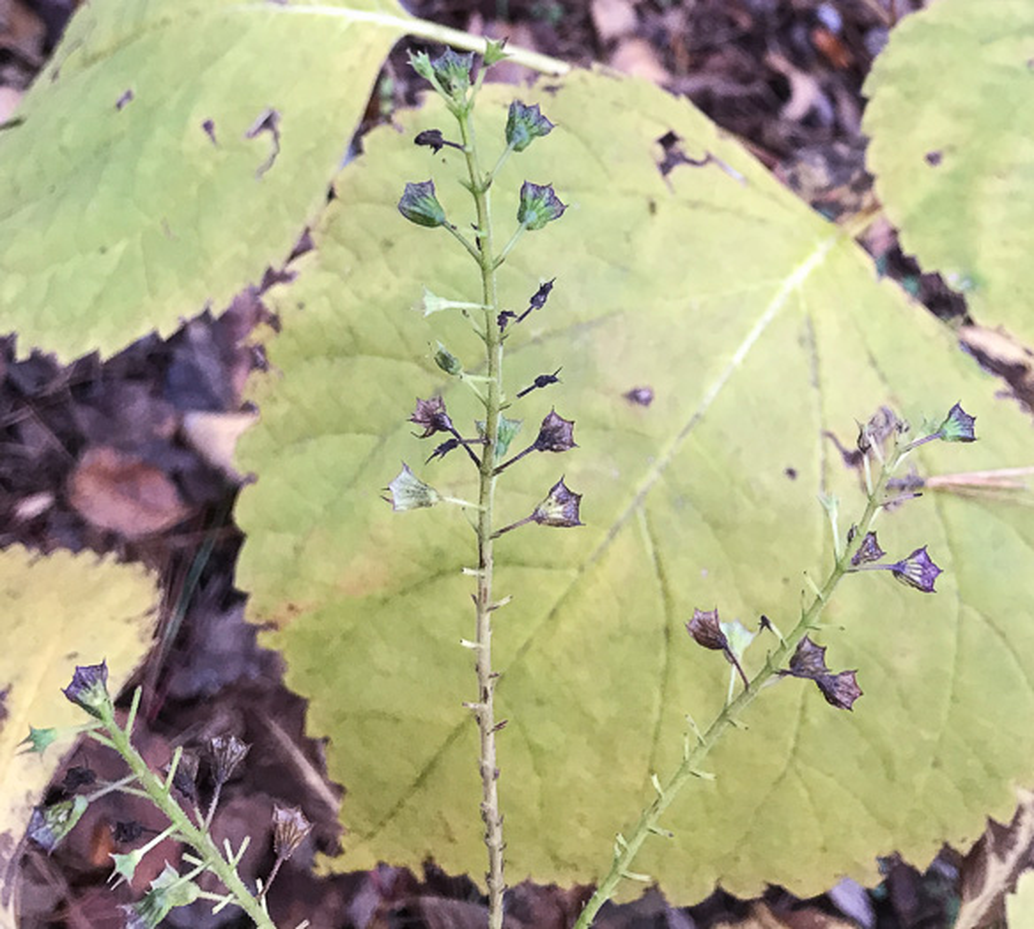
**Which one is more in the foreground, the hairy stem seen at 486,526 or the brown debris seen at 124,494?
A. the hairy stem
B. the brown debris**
A.

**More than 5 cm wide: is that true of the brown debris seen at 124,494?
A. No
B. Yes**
A.

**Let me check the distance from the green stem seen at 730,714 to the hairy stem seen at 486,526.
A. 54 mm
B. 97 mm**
A.

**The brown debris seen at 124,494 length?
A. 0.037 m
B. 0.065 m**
A.

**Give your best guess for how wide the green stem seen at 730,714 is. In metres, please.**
0.003 m

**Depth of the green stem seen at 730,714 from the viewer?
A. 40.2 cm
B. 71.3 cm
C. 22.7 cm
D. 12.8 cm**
C.

